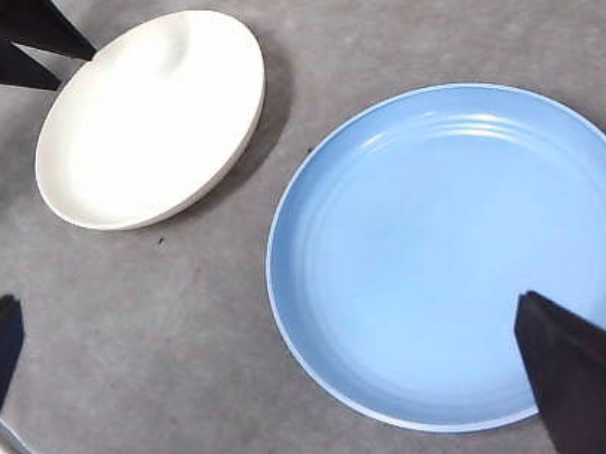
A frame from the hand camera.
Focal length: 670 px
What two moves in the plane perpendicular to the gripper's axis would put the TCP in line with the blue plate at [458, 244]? It's 10.4 centimeters right and 10.9 centimeters down.
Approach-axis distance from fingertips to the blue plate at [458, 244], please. Close to 22.3 centimeters.
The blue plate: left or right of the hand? I'm going with right.
